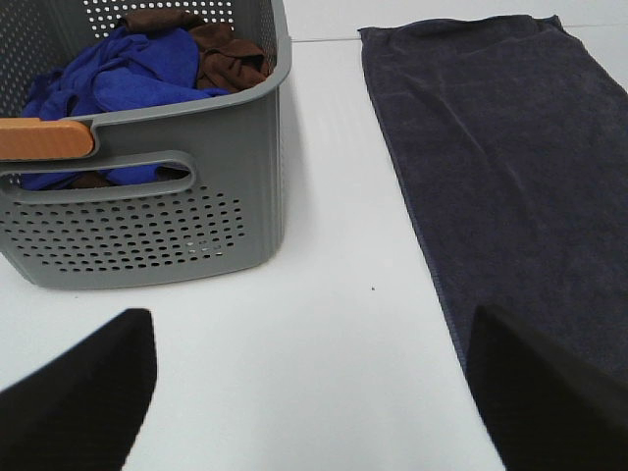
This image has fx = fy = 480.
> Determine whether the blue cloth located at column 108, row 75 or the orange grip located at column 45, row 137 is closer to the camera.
The orange grip.
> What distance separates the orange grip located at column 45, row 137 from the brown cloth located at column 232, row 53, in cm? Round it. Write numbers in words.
Thirty-four centimetres.
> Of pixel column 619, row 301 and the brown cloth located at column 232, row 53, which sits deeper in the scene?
The brown cloth located at column 232, row 53.
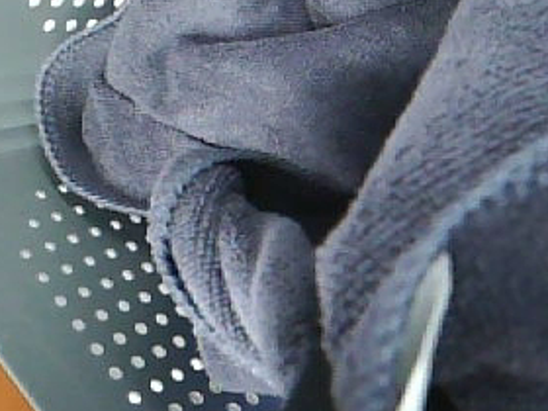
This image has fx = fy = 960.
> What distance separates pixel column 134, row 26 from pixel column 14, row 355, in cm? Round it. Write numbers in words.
Eleven centimetres.
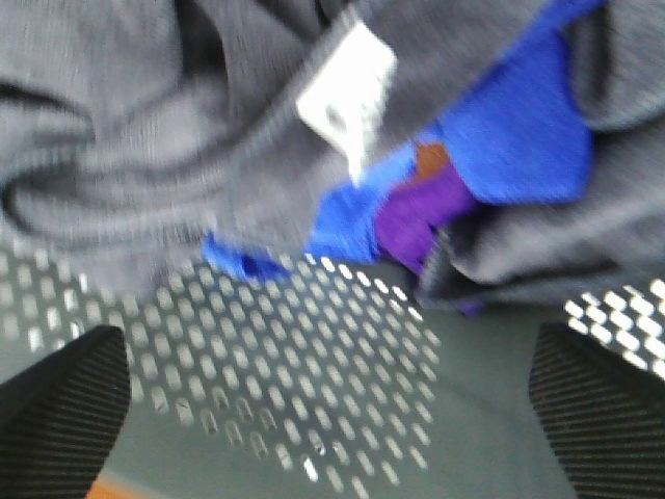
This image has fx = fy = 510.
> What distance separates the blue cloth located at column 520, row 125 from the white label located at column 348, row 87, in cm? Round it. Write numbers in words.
Eight centimetres.
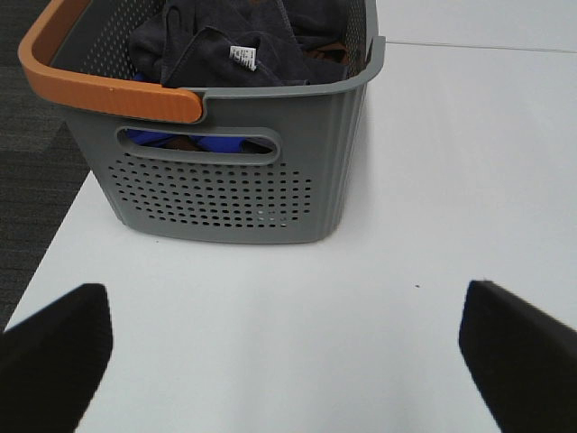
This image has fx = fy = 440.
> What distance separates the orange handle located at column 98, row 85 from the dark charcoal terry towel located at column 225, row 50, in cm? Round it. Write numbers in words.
Seventeen centimetres.
